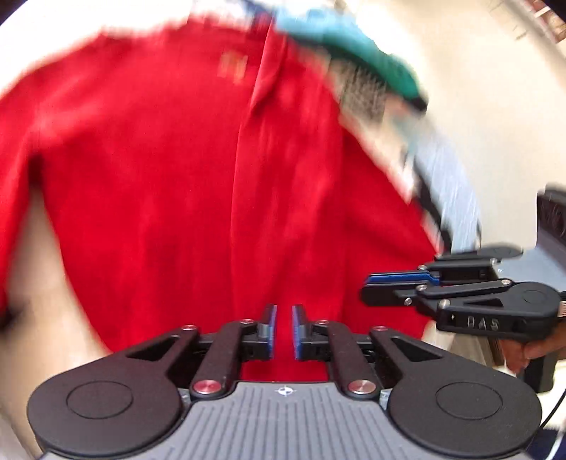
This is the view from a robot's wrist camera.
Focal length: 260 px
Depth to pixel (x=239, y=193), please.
23 cm
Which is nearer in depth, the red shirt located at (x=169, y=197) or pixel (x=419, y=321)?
The red shirt located at (x=169, y=197)
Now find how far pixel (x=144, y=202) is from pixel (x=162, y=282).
7 cm
